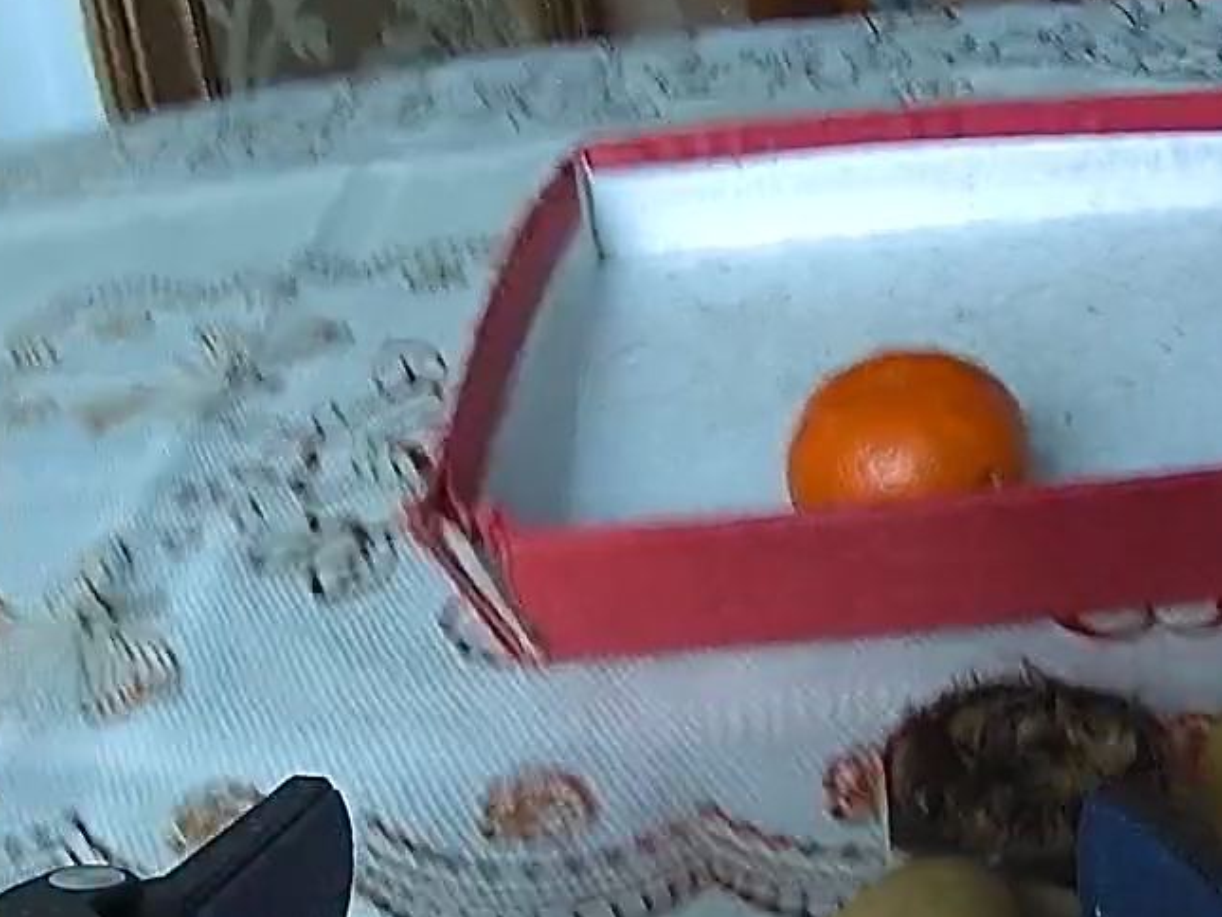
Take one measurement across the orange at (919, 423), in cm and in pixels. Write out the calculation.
Physical span ≈ 4.0 cm
Endpoints: (792, 438), (1019, 412)
Span in the image = √((1019 − 792)² + (438 − 412)²) = 228 px
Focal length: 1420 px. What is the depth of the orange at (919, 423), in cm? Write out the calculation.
Distance = focal length × physical span / span in the image = 1420 × 4.0 / 228 = 24.9 cm
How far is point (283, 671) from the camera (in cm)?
24.8
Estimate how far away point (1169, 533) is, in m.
0.227
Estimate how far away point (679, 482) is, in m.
0.293
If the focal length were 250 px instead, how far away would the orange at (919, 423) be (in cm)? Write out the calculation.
Distance = focal length × physical span / span in the image = 250 × 4.0 / 228 = 4.4 cm
